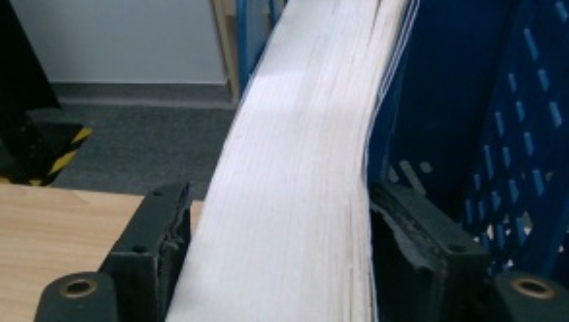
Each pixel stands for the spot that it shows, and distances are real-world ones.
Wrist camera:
* **Euclidean the spot at <484, 216>–the spot at <525, 113>:** 0.05 m
* **range to the spot at <430, 163>:** 0.24 m
* **depth to the spot at <525, 113>:** 0.15 m
* **deeper object, the spot at <439, 49> vs the spot at <241, 206>:** the spot at <439, 49>
